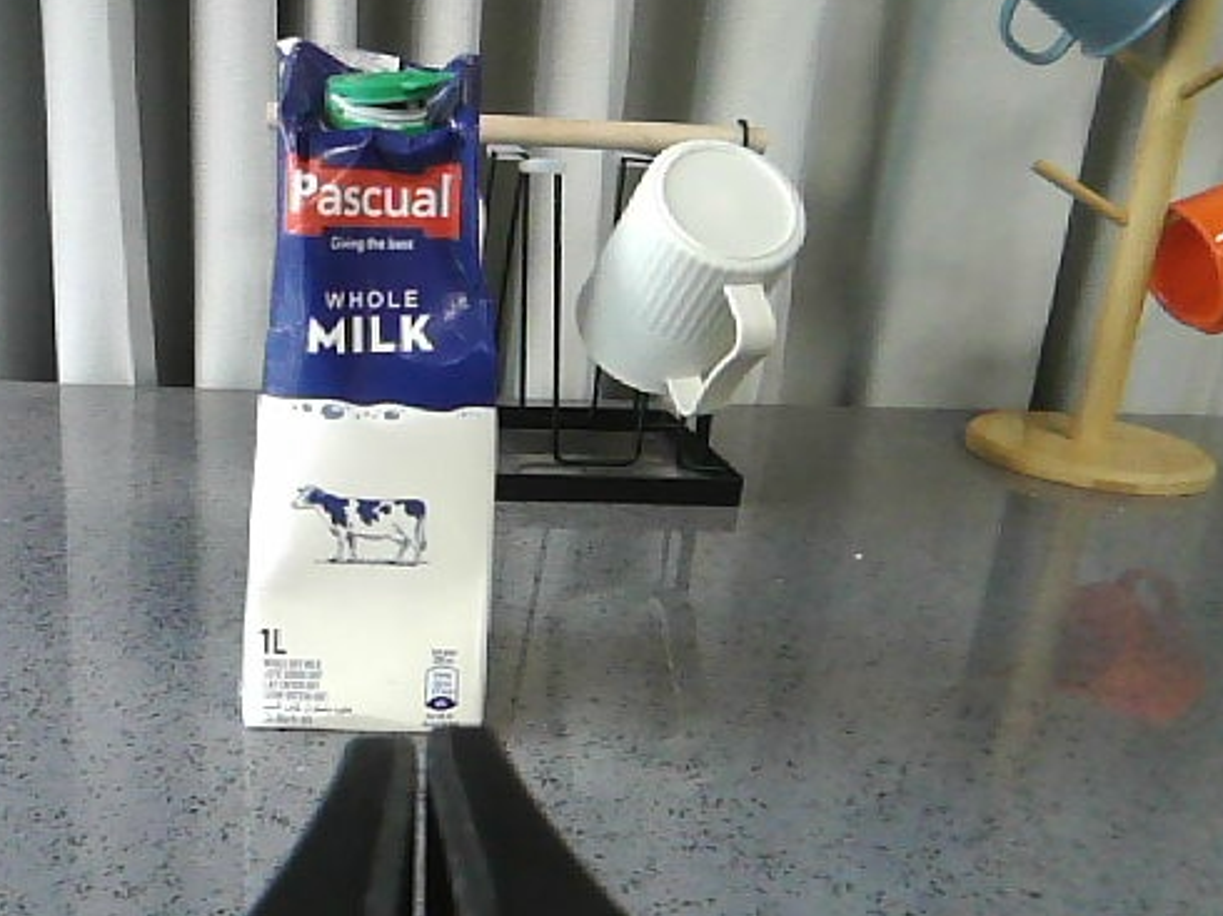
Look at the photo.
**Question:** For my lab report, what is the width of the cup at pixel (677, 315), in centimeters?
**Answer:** 8.4

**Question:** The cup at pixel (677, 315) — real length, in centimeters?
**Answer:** 11.8

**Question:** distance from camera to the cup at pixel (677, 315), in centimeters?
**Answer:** 55.8

